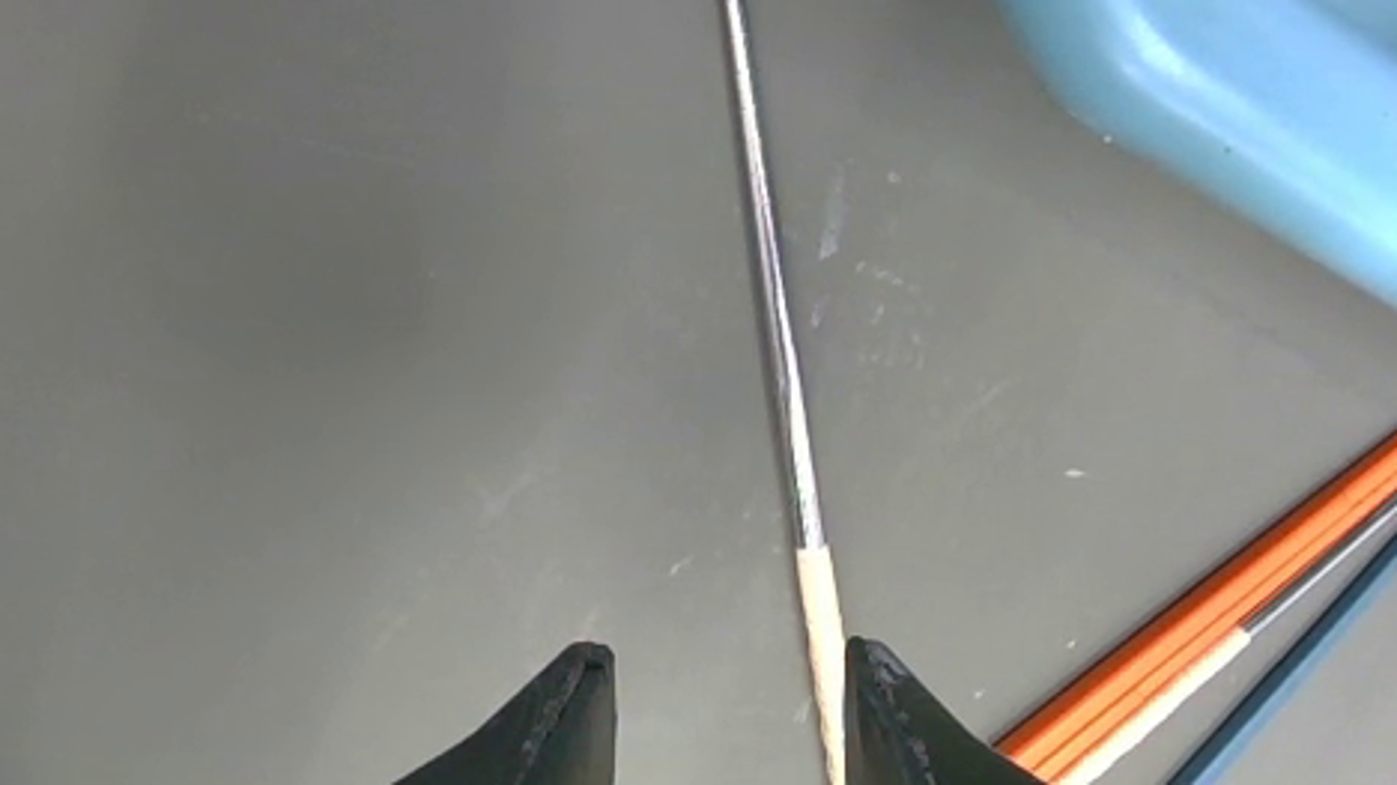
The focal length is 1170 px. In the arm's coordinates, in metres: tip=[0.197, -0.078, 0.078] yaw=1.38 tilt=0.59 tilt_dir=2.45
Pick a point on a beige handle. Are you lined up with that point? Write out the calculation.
Beige handle: at (810, 562)
Spot straight below the gripper: (612, 498)
Offset right in the picture ≈ 0.038 m
Offset up in the picture ≈ -0.017 m
Picture right, in the arm's axes = (cos(yaw), sin(yaw)) = (cos(1.38), sin(1.38)) = (0.190, 0.982)
Picture up, in the arm's axes = (-sin(yaw), cos(yaw)) = (-0.982, 0.190)
Move = offset right × picture right + offset up × picture up = 0.038 × (0.190, 0.982) + (-0.017) × (-0.982, 0.190) = (0.024, 0.034) m
Target = tip + move = (0.197, -0.078) + (0.024, 0.034) = (0.221, -0.044) m
Distance to move = √(0.024² + 0.034²) = 0.042 m
Lined up (within 0.02 m)? 0.042 ≥ 0.02, so no
